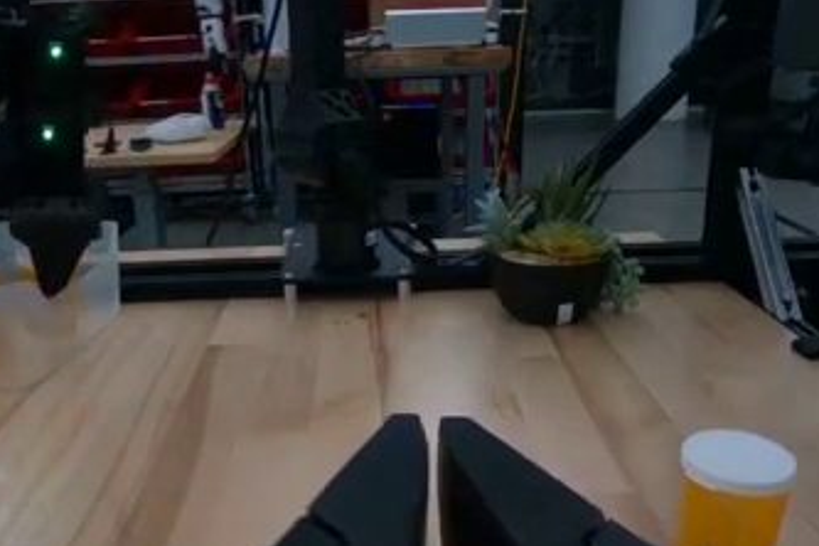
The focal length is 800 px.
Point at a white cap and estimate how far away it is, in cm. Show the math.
Location: (739, 463)
Edges: (682, 463), (795, 463)
Apparent span = 795 - 682 = 113 px
Actual span: about 4.6 cm
Distance = focal length * actual span / apparent span = 800 * 4.6 / 113 = 32.6 cm
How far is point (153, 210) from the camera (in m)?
2.226
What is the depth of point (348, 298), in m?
0.747
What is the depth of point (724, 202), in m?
0.733
